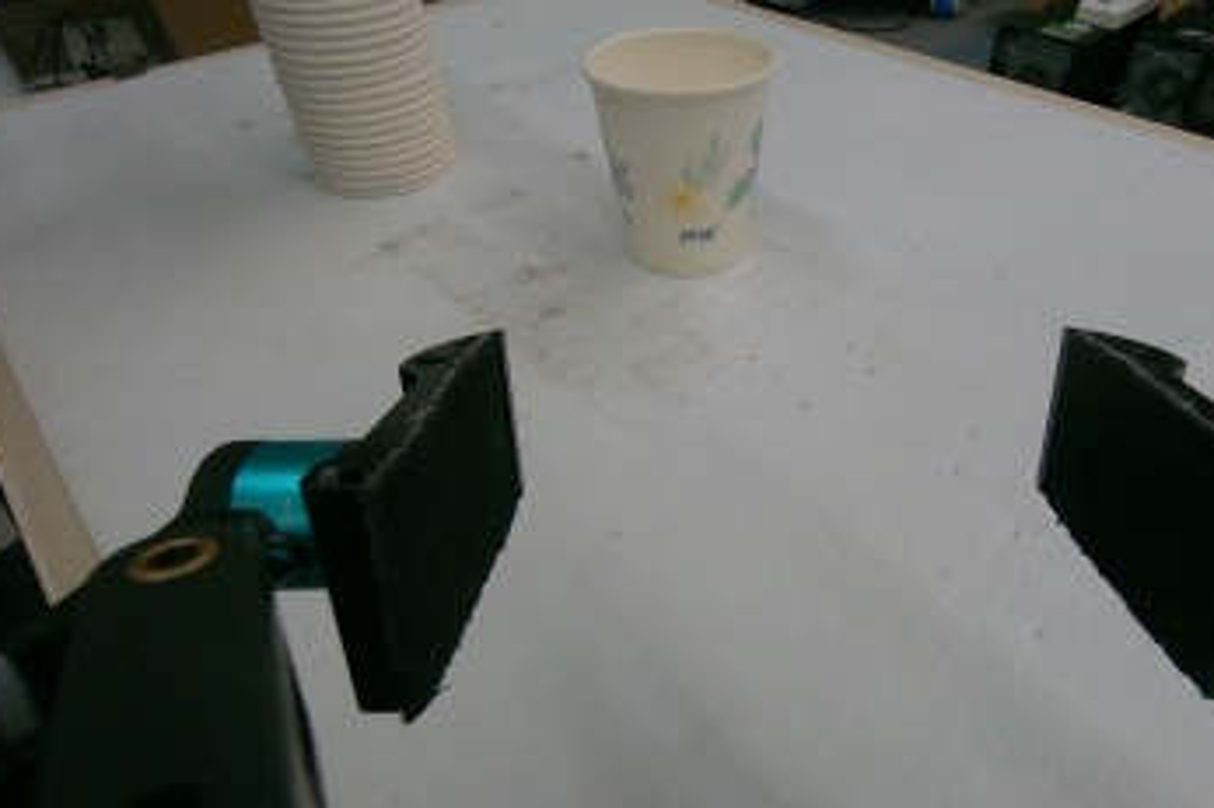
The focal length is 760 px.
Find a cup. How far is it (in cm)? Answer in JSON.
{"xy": [708, 96], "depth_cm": 26.3}
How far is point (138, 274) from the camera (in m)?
0.324
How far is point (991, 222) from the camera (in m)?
0.351
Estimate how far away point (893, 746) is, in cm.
17.7
